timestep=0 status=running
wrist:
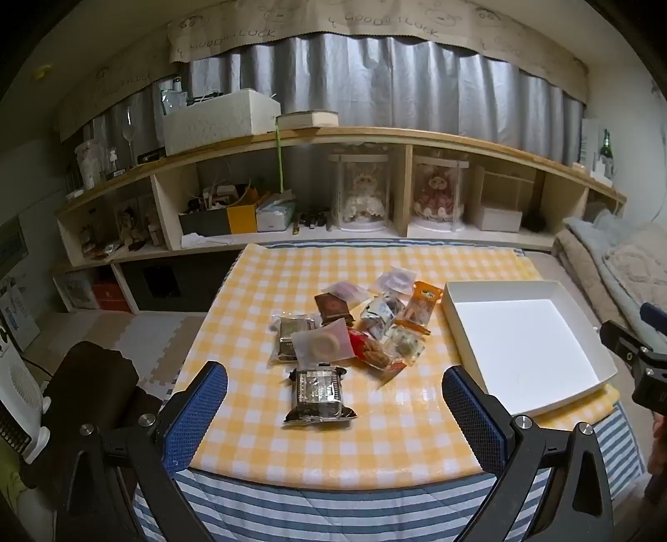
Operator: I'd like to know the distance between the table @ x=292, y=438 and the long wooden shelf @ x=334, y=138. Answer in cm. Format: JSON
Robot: {"estimate_cm": 57.2}
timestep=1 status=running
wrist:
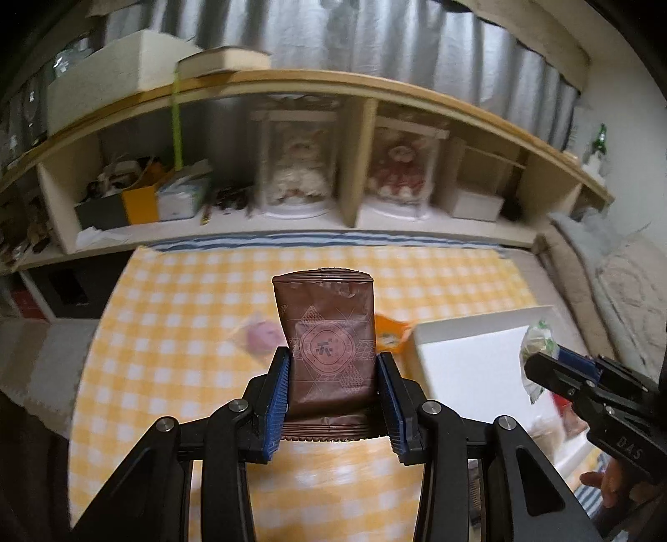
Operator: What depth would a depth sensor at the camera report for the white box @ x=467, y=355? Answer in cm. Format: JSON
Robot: {"estimate_cm": 32.6}
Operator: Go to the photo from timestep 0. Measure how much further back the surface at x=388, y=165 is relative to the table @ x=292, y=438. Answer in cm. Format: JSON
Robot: {"estimate_cm": 35.7}
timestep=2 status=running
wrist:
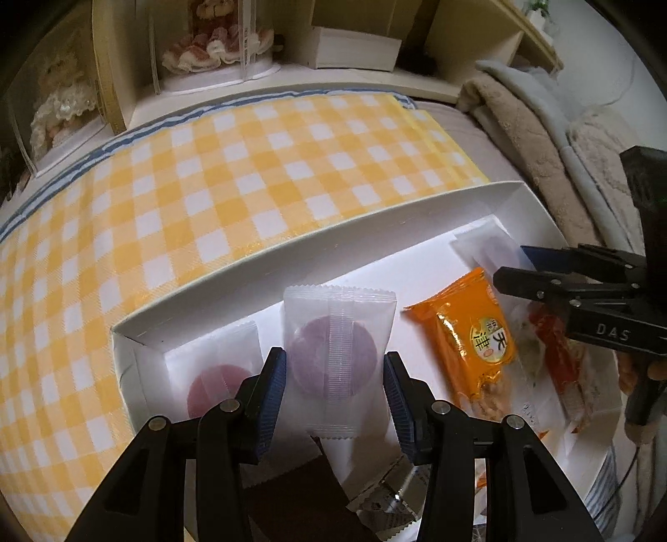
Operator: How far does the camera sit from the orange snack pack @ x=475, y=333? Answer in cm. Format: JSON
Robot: {"estimate_cm": 13.9}
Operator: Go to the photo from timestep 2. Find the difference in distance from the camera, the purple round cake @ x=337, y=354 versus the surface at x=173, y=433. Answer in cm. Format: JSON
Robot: {"estimate_cm": 5.2}
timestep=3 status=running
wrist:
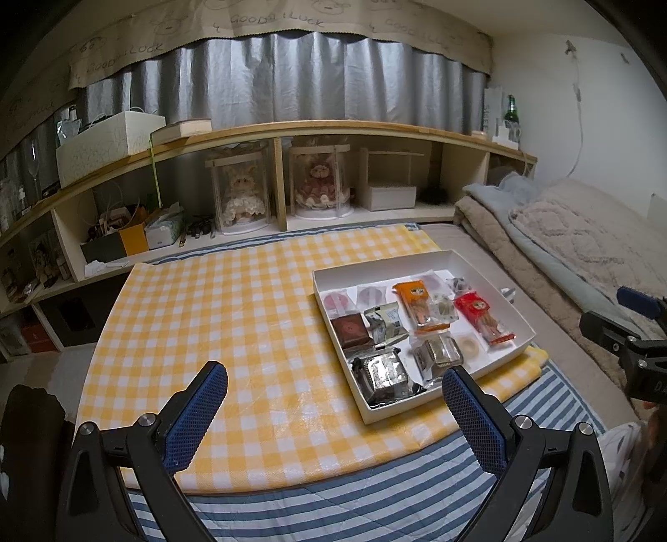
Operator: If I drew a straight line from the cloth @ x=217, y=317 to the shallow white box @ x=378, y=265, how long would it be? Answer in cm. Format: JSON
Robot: {"estimate_cm": 30.6}
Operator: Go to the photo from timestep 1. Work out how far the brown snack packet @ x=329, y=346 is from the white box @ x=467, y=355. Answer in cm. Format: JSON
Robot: {"estimate_cm": 28.7}
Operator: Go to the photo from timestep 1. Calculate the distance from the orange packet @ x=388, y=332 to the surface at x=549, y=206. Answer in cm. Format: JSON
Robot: {"estimate_cm": 75.1}
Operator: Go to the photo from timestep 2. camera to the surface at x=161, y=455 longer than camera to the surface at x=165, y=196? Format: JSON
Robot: {"estimate": false}
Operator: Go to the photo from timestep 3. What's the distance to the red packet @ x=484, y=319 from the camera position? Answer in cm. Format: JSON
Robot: {"estimate_cm": 39.7}
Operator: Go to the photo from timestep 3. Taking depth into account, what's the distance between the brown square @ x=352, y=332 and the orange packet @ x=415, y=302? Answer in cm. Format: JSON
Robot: {"estimate_cm": 12.0}
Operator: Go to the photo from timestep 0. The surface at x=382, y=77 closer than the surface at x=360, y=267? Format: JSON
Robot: {"estimate": false}
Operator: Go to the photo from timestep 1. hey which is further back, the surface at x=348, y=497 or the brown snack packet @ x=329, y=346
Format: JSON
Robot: {"estimate": "surface at x=348, y=497"}
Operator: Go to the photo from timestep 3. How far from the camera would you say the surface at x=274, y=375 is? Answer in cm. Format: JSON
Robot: {"estimate_cm": 33.8}
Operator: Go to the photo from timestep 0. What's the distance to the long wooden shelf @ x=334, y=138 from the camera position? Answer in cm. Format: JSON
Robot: {"estimate_cm": 51.7}
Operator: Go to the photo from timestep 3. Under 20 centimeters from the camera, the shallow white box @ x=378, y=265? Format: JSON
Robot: {"estimate": false}
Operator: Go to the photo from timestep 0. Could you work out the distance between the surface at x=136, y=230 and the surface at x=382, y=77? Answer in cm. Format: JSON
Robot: {"estimate_cm": 102.7}
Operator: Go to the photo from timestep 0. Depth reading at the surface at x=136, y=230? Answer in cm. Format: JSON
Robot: {"estimate_cm": 75.8}
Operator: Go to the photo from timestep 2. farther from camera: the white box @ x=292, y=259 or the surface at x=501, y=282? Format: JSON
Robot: {"estimate": "surface at x=501, y=282"}
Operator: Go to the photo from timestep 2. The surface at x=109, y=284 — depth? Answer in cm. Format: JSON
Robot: {"estimate_cm": 10.3}
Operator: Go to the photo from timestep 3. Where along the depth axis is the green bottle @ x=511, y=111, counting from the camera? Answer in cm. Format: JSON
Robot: {"estimate_cm": 69.6}
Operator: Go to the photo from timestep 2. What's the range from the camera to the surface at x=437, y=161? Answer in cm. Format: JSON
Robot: {"estimate_cm": 20.2}
